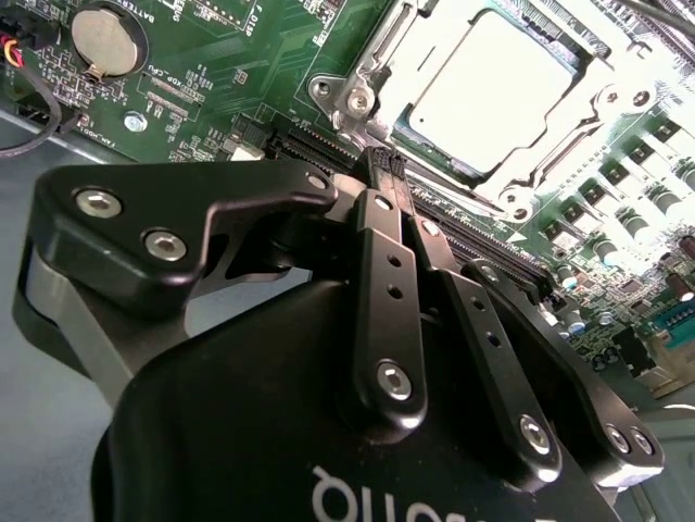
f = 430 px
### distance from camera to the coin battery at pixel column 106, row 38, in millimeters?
133 millimeters

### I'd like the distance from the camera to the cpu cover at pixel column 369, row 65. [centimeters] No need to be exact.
14 centimeters

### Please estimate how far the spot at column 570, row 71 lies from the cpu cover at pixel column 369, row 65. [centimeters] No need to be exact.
6 centimeters

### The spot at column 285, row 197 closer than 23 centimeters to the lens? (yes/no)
yes

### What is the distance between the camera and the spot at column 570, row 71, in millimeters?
136 millimeters

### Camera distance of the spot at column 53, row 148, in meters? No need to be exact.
0.15 meters

